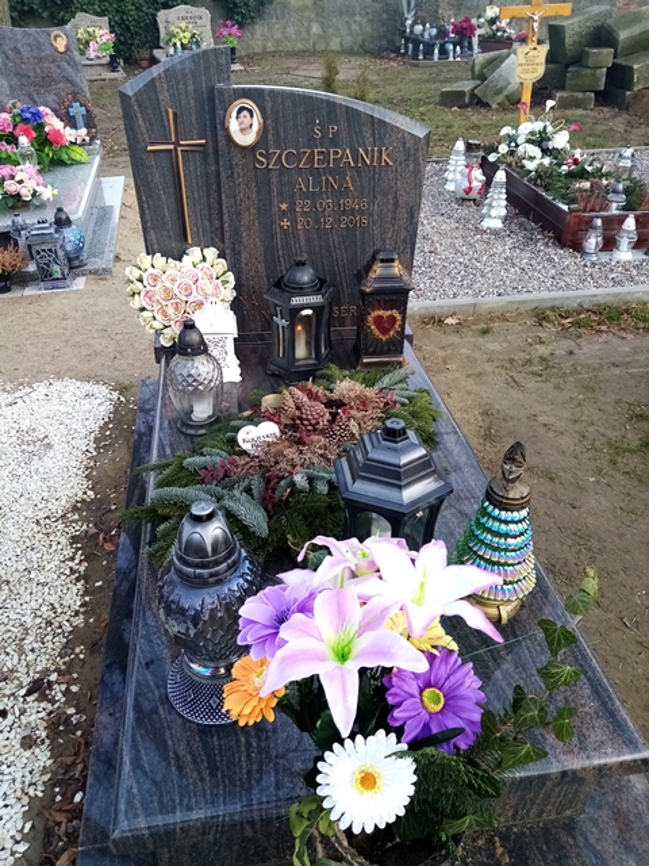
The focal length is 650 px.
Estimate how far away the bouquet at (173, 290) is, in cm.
199.0
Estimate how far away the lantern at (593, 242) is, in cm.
376.0
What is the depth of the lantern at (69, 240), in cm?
302.4
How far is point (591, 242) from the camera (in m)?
3.70
